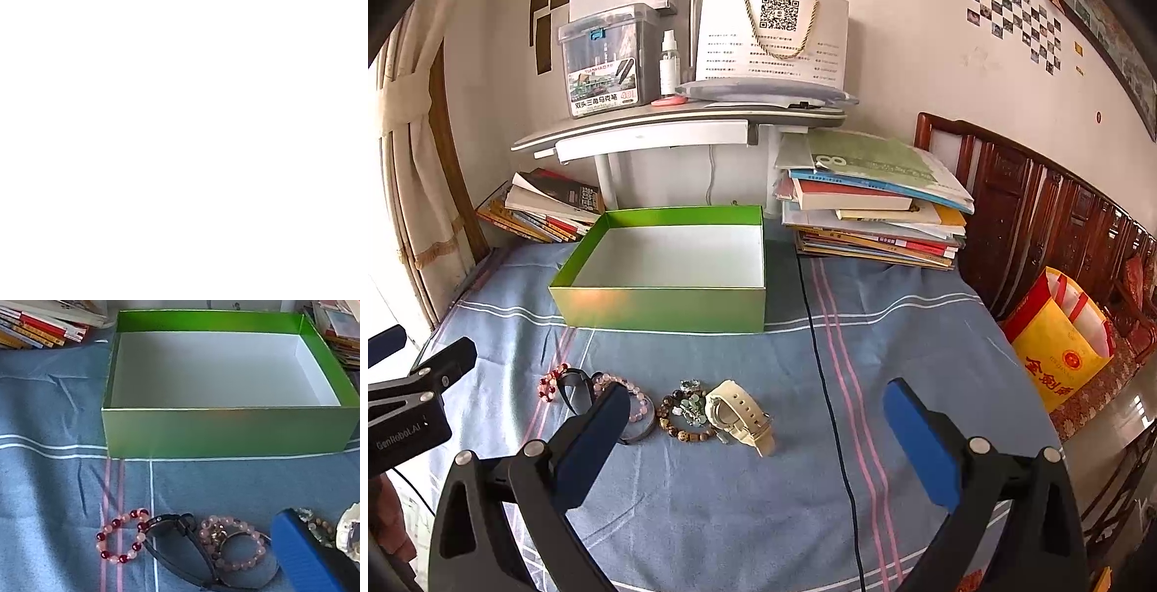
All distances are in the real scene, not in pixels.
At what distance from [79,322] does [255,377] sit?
10.84 inches

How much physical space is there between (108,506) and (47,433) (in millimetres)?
128

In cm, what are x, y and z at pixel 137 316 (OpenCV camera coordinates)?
(-5.6, -18.0, 45.5)

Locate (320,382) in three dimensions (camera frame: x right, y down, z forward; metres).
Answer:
(0.194, -0.082, 0.442)

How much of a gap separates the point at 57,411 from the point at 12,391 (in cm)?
8.3

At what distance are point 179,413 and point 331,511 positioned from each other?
0.623 ft

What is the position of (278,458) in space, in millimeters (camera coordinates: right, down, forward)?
(112, 15, 382)

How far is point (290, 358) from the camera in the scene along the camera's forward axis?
51.2 cm

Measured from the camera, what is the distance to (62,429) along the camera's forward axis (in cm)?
39.7

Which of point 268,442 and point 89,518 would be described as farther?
point 268,442

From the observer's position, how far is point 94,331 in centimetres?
55.3

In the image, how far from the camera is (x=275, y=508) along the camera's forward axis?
0.34 m

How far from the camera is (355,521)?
0.28 m

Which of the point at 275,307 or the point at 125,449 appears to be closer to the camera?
the point at 125,449

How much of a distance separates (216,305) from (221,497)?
45.1cm

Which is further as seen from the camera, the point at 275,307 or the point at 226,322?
the point at 275,307

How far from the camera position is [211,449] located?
1.209ft

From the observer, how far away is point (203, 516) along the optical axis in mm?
331

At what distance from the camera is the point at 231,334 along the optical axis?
487mm

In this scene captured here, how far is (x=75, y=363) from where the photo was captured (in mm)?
476

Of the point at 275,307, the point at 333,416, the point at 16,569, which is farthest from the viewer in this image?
the point at 275,307

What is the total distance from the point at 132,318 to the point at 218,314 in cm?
12.3

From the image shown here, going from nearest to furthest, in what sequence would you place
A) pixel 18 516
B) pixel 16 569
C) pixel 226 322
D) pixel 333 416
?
pixel 16 569, pixel 18 516, pixel 333 416, pixel 226 322
